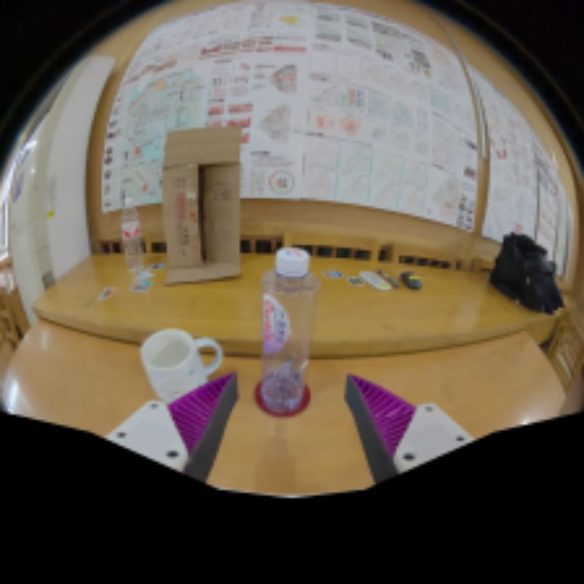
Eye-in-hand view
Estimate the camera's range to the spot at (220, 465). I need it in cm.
It's 21.7 centimetres away.
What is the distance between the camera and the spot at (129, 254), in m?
The spot at (129, 254) sits about 0.552 metres away.
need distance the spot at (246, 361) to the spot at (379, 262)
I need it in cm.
Roughly 62.6 centimetres.
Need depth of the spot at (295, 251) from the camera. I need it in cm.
Depth: 22.1 centimetres.
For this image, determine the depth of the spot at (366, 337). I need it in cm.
Estimated at 40.9 centimetres.
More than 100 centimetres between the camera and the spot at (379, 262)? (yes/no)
no
